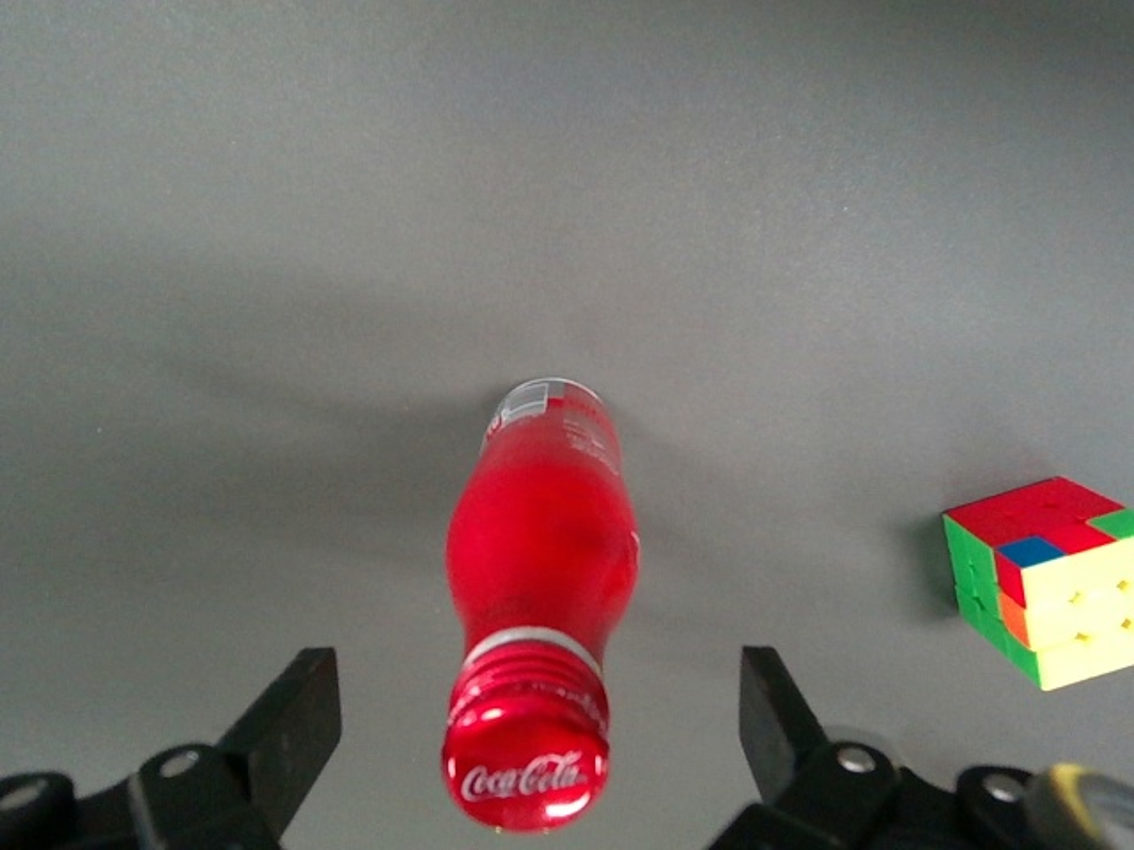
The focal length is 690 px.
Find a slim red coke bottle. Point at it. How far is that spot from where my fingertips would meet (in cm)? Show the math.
Where the fingertips would meet: pixel (532, 660), depth ≈ 15.5 cm
Slim red coke bottle: pixel (537, 604), depth ≈ 13.7 cm
Ahead = object depth - fingertip depth = 13.7 - 15.5 = -1.8 cm
Right of the fingertips ≈ 0.2 cm
Down from the fingertips ≈ -1.7 cm
Total distance = sqrt(ahead^2 + right^2 + down^2) = sqrt((-1.8)^2 + 0.2^2 + (-1.7)^2) = 2.5 cm
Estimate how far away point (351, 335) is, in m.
0.278
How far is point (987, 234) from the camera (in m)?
0.278
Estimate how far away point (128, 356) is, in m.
0.277
